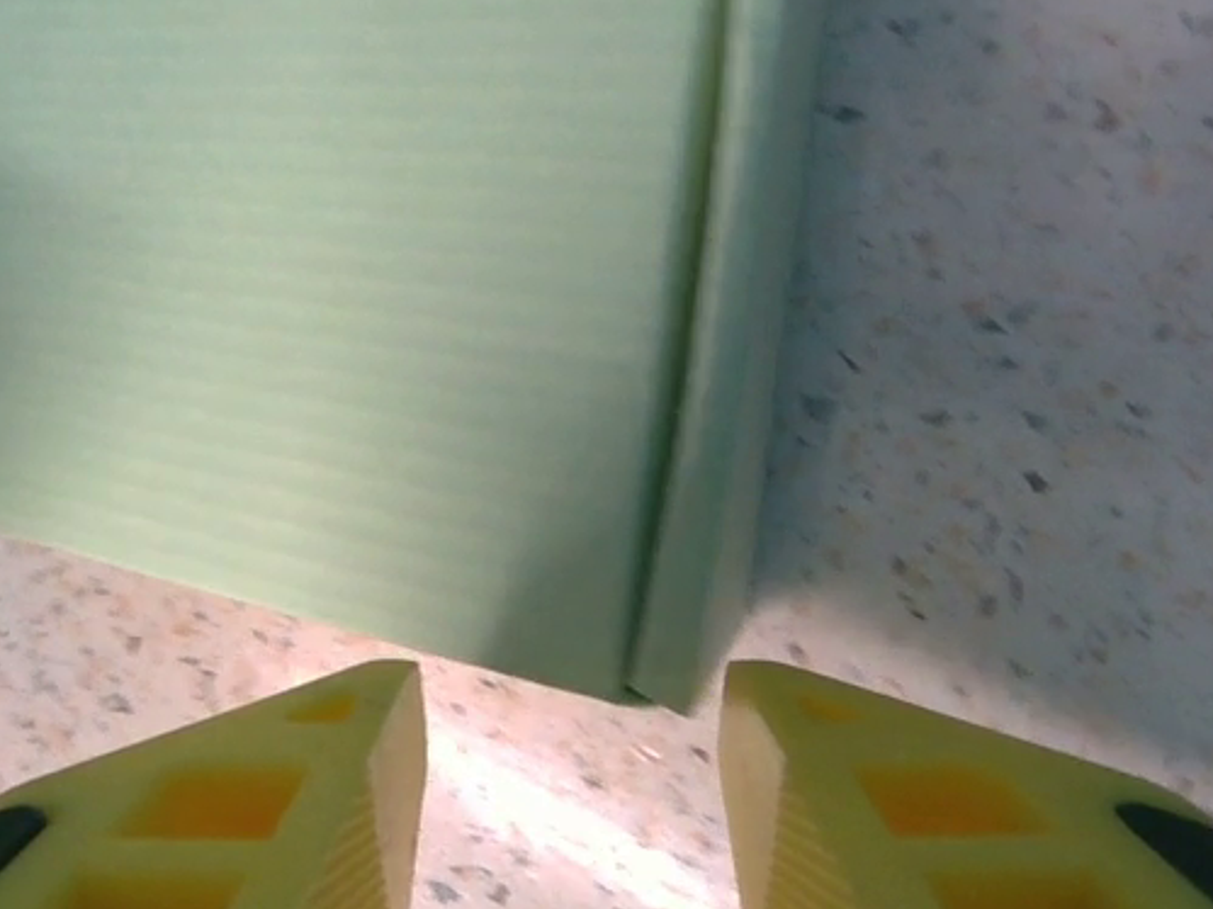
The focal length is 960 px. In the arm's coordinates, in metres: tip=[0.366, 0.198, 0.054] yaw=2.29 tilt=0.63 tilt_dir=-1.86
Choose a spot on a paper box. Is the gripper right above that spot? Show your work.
Paper box: pixel (288, 200)
Spot straight below the gripper: (579, 702)
Offset right in the image: about -0.036 m
Offset up in the image: about 0.055 m
Image right, in the arm's axes = (cos(yaw), sin(yaw)) = (cos(2.29), sin(2.29)) = (-0.659, 0.752)
Image up, in the arm's axes = (-sin(yaw), cos(yaw)) = (-0.752, -0.659)
Move = offset right * image right + offset up * image up = -0.036 * (-0.659, 0.752) + 0.055 * (-0.752, -0.659) = (-0.018, -0.063) m
Goal = tip + move = (0.366, 0.198) + (-0.018, -0.063) = (0.348, 0.135) m
Length of the move = sqrt((-0.018)^2 + (-0.063)^2) = 0.066 m
Lined up (within 0.02 m)? 0.066 >= 0.02, so no
